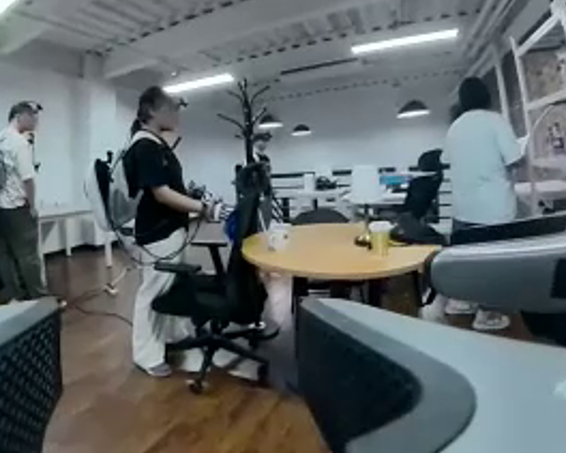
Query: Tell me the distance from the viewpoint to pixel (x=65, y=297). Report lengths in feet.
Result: 8.2
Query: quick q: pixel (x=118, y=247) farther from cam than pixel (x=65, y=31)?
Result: Yes
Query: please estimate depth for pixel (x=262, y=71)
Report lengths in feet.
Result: 16.0
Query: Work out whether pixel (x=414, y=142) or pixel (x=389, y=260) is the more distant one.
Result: pixel (x=414, y=142)
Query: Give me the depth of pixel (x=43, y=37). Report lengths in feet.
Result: 9.1
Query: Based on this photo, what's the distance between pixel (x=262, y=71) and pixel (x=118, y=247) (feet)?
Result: 11.7
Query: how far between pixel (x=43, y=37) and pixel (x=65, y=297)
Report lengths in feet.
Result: 10.4
